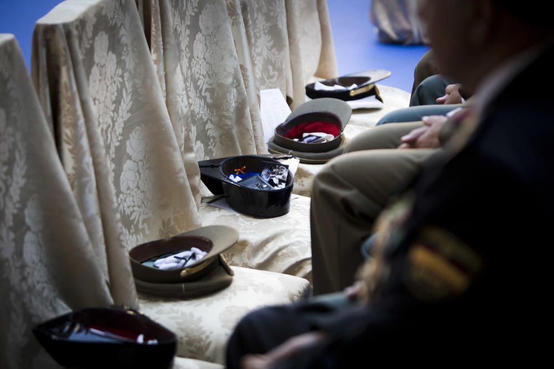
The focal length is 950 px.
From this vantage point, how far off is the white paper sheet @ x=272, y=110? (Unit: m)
3.15 m.
